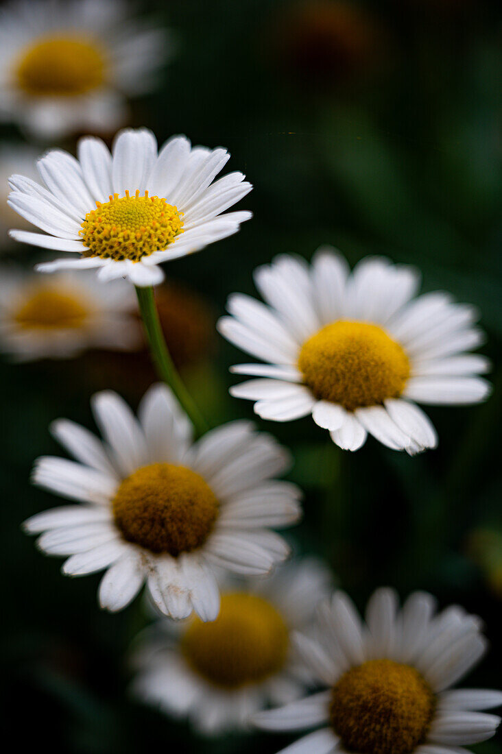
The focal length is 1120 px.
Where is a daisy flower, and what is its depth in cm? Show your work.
Position in the image: (164, 504)
Edge pixels: (33, 480), (296, 518)
Span in pixels = √((296 - 33)² + (518 - 480)²) = 266 px
Real span ≈ 3.8 cm
Distance from the camera = focal length × real span / span in pixels = 1120 × 3.8 / 266 = 16.0 cm
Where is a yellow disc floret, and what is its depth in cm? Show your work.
Position in the image: (353, 365)
Edge pixels: (300, 356), (409, 373)
Span in pixels = √((409 - 300)² + (373 - 356)²) = 110 px
Real span ≈ 1.6 cm
Distance from the camera = focal length × real span / span in pixels = 1120 × 1.6 / 110 = 16.3 cm
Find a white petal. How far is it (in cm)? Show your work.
Position in the image: (65, 517)
Edge pixels: (22, 525), (109, 511)
Span in pixels = √((109 - 22)² + (525 - 511)²) = 88 px
Real span ≈ 1.2 cm
Distance from the camera = focal length × real span / span in pixels = 1120 × 1.2 / 88 = 15.3 cm
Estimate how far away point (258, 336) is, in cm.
16.5
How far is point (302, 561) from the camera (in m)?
0.205
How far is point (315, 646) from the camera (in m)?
0.159
